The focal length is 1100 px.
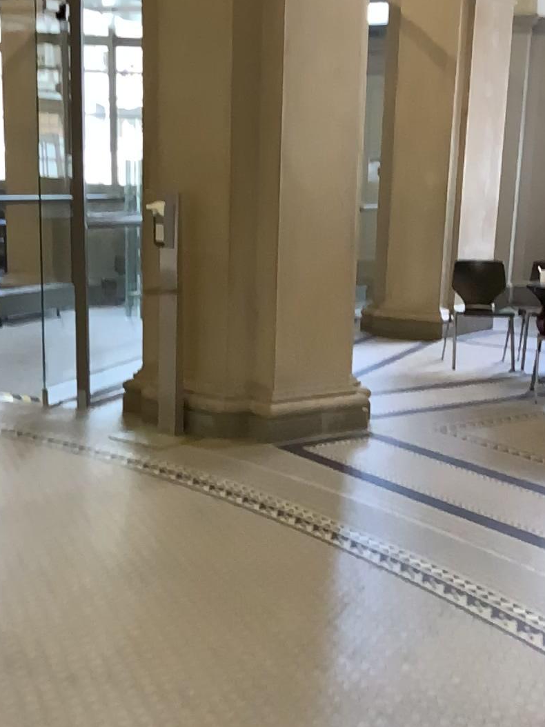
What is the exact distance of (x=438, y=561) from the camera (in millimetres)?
4288

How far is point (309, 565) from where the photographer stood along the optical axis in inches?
166

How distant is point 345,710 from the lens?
305cm

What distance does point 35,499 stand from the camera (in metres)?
4.89

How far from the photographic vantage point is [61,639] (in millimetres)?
3471
